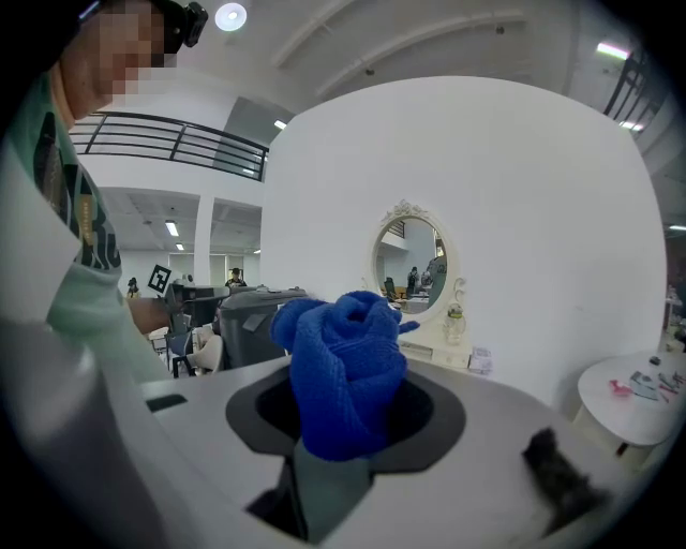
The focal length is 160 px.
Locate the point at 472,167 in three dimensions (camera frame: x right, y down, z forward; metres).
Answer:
(0.670, -0.569, 0.631)

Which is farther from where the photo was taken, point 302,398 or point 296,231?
point 296,231

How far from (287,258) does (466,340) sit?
174.9 centimetres

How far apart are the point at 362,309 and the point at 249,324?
0.909m

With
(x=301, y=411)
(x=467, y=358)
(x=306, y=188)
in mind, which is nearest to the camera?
(x=301, y=411)

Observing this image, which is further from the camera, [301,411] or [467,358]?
[467,358]

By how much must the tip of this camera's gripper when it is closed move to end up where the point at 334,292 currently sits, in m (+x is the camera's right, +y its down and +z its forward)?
(-0.074, 0.079, 1.161)

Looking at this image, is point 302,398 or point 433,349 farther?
point 433,349

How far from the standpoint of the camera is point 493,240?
597 millimetres

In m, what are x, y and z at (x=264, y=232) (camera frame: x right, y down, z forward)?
(-1.236, -0.662, 2.282)

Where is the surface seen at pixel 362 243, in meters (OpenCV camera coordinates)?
(0.121, -0.216, 1.095)

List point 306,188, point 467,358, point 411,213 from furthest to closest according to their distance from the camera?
point 306,188
point 411,213
point 467,358

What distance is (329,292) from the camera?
131.0 centimetres

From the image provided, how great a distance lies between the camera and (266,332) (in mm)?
876

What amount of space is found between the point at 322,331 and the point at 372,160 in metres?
1.297

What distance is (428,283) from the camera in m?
0.815

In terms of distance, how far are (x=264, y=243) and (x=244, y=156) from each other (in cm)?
186.7

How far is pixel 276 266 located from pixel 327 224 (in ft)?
3.387

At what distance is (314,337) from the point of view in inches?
2.90

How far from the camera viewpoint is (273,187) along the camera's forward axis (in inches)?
84.10

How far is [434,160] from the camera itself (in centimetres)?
75.5

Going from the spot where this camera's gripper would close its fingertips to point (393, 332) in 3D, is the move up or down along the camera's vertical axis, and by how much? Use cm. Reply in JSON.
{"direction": "up", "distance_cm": 2.2}

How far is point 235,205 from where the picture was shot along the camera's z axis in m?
2.224

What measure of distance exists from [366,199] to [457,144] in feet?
2.215

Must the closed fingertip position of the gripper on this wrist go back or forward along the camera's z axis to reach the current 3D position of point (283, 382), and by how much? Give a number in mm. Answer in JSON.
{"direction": "back", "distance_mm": 41}

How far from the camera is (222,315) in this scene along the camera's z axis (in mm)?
790

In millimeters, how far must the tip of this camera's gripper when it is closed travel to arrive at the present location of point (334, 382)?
46
